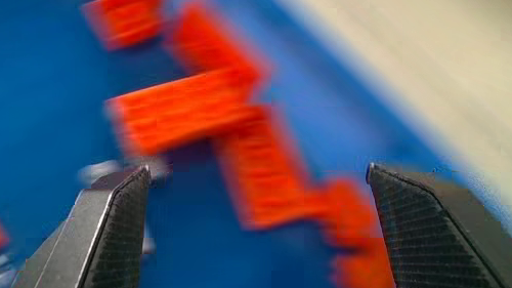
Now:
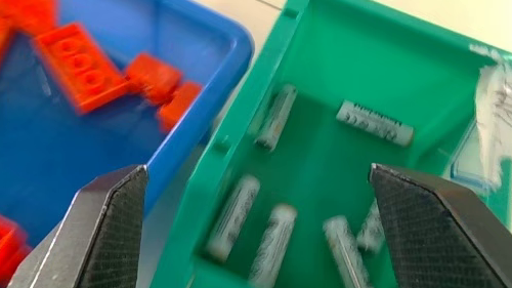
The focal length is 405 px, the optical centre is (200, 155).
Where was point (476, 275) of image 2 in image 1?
on the gripper
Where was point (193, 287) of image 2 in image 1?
out of view
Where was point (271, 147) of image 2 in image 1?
out of view
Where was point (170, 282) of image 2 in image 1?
out of view
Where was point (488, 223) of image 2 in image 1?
on the gripper
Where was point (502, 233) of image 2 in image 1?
on the gripper
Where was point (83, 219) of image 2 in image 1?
on the gripper
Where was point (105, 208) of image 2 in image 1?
on the gripper
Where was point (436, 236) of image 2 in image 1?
on the gripper
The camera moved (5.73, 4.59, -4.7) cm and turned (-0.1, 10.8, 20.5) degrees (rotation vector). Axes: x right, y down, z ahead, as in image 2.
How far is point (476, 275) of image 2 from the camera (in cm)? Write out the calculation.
Match in image 1: it moves with the camera, so can't triangulate
Depth by eye ≈ 6.2 cm
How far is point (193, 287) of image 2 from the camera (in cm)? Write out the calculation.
Match in image 1: out of view, so can't triangulate
Depth by eye ≈ 16.3 cm
